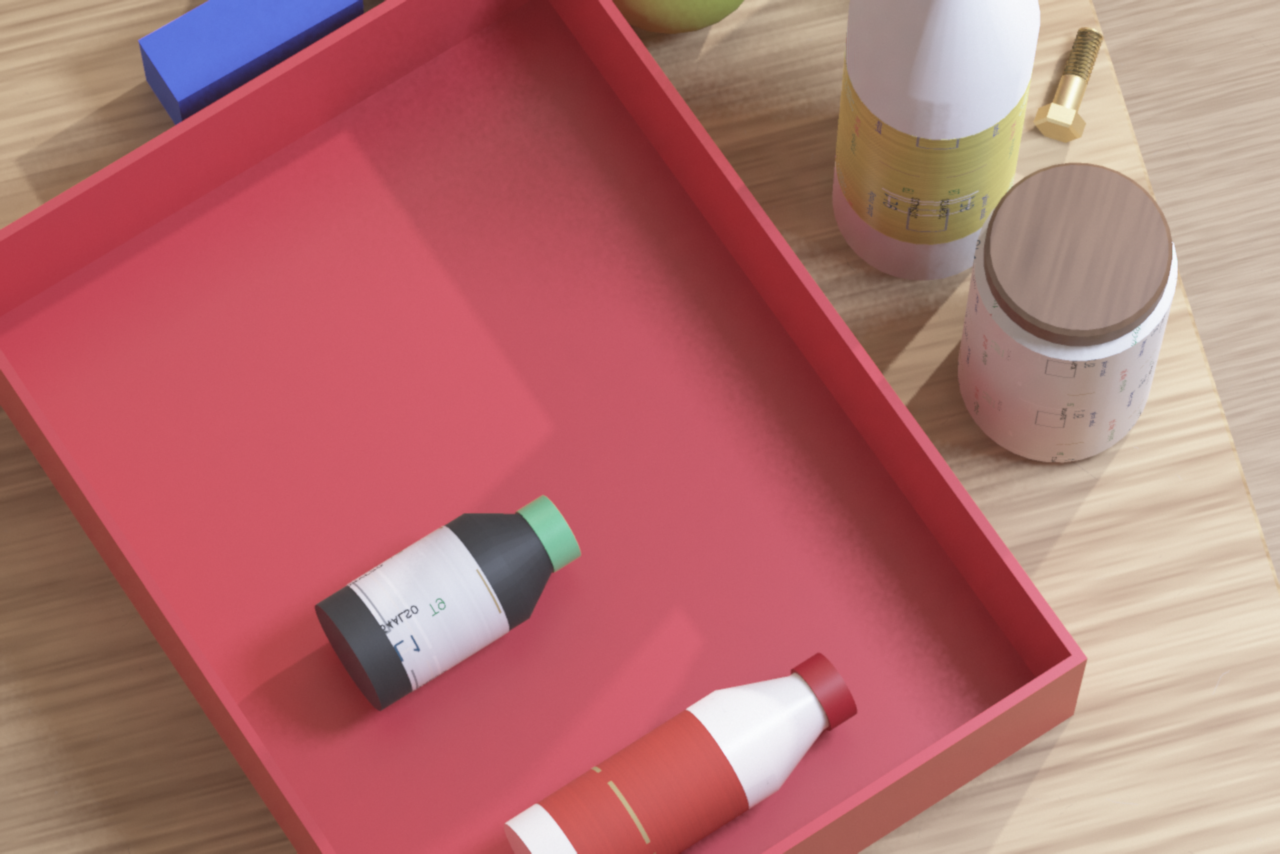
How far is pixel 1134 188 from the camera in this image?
87.97 inches

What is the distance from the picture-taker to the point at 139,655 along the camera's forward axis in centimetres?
231.5

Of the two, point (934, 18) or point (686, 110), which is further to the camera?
point (686, 110)

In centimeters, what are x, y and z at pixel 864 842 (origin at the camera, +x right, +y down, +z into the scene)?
(9.2, 17.0, 227.6)

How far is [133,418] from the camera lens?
92.48 inches

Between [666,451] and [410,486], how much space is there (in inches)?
4.28

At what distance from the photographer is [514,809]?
7.509 feet

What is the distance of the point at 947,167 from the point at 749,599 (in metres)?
0.203

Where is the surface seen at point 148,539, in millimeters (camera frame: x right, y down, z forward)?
(-206, 47, 2330)

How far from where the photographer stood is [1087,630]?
2.320m

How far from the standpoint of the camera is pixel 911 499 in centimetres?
233.1

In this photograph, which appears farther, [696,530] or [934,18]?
[696,530]

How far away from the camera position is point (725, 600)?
2.321 metres

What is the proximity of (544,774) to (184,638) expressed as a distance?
0.540 ft

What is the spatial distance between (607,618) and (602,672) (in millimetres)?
24

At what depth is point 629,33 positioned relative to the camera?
7.655ft
